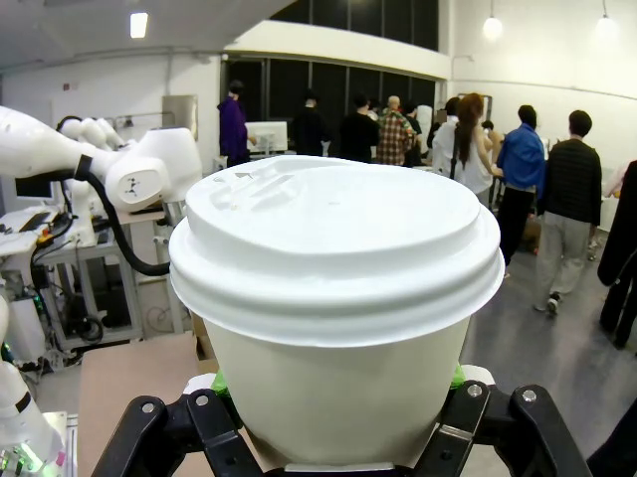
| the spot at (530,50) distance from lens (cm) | 523 |
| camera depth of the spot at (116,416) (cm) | 60 |
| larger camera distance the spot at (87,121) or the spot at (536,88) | spot at (536,88) |
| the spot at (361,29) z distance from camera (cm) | 627 |
